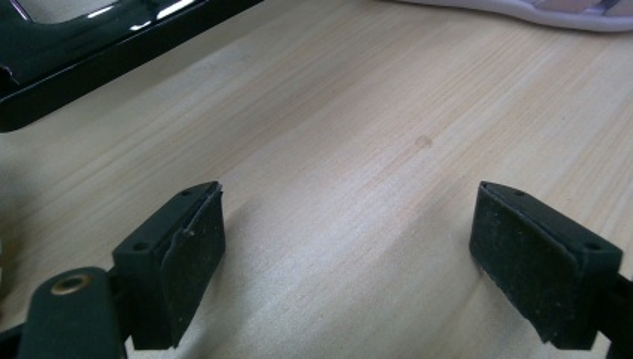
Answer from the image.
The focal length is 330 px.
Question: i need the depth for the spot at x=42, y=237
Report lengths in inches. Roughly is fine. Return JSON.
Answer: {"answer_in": 4}

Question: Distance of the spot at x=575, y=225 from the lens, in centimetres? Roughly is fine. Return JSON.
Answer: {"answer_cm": 7}

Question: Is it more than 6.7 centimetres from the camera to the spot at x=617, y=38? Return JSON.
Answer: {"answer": true}

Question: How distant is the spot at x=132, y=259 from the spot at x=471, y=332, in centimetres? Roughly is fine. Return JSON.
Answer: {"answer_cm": 9}

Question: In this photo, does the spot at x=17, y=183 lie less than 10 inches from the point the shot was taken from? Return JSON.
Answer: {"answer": true}

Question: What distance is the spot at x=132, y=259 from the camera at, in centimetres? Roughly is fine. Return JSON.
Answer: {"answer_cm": 6}

